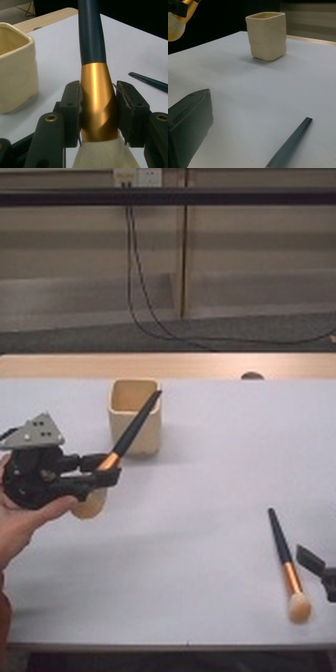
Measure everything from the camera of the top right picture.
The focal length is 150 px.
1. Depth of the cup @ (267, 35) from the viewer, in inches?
14.0 inches.
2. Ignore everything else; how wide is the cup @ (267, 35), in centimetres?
9.5 centimetres.
